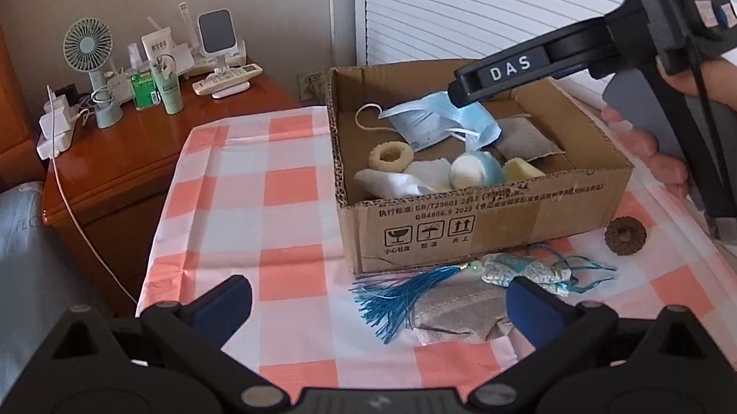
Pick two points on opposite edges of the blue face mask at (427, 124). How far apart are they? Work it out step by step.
Actual size ≈ 5.6 cm
Endpoints: (427, 95), (428, 147)
Apparent size = sqrt((428 - 427)^2 + (147 - 95)^2) = 52 px
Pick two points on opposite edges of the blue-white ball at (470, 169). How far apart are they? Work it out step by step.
Actual size ≈ 4.6 cm
Endpoints: (449, 172), (501, 166)
Apparent size = sqrt((501 - 449)^2 + (172 - 166)^2) = 52 px
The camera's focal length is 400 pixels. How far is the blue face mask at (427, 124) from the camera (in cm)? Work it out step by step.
Depth = focal length * actual size / apparent size = 400 * 5.6 / 52 = 43.1 cm
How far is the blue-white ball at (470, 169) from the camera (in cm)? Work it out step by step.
Depth = focal length * actual size / apparent size = 400 * 4.6 / 52 = 35.4 cm
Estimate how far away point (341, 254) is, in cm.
33.5
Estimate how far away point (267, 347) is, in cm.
26.6
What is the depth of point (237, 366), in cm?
6.8
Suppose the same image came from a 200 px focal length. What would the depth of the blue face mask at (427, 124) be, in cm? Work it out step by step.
Depth = focal length * actual size / apparent size = 200 * 5.6 / 52 = 21.5 cm
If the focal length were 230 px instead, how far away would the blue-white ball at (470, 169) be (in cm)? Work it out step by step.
Depth = focal length * actual size / apparent size = 230 * 4.6 / 52 = 20.3 cm
